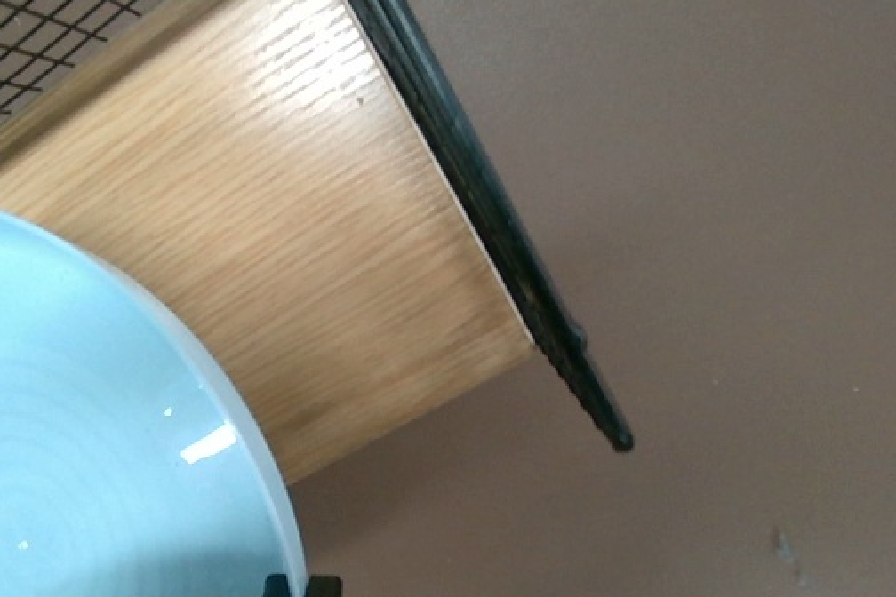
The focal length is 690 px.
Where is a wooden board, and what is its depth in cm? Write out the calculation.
Position in the image: (235, 153)
Edges: (105, 52), (390, 427)
Apparent size = √((390 - 105)² + (427 - 52)²) = 471 px
Actual size ≈ 14.9 cm
Distance from the camera = focal length · actual size / apparent size = 690 · 14.9 / 471 = 21.8 cm
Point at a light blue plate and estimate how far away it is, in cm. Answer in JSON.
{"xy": [34, 496], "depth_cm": 17.7}
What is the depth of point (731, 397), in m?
0.39
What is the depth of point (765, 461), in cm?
40.1
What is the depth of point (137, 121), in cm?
21.3
